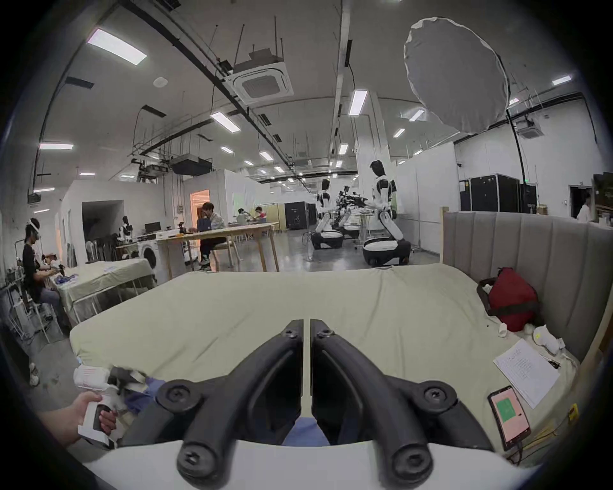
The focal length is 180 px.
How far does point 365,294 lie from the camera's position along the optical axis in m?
0.770

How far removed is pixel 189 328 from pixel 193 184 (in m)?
8.218

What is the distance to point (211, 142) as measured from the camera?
7.328m

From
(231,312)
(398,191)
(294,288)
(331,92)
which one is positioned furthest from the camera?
(331,92)

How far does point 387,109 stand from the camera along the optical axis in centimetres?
538.3

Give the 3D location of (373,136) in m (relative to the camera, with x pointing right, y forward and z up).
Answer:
(2.263, 5.129, 3.673)

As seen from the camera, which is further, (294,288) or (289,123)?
(289,123)

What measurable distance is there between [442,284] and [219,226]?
3.251 meters

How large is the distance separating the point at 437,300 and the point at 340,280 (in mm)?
522

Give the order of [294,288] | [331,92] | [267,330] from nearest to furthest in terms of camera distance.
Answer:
[267,330], [294,288], [331,92]

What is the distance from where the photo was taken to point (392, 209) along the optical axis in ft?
8.138

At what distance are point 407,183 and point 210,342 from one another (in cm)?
382.4

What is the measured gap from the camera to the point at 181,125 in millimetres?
4126

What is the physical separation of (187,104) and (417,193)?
20.180ft

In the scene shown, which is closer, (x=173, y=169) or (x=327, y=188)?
(x=327, y=188)

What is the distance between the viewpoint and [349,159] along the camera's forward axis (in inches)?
317.75

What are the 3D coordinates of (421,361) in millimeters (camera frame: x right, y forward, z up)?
(289, 334, -294)

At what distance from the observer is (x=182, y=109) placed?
134.07 inches

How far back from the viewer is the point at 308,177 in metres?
8.186

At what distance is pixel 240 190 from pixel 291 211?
2547 mm

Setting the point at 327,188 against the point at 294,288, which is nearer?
the point at 294,288

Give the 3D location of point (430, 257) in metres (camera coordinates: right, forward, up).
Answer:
(2.026, 2.513, -0.201)

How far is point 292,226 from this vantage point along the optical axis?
824.0 centimetres
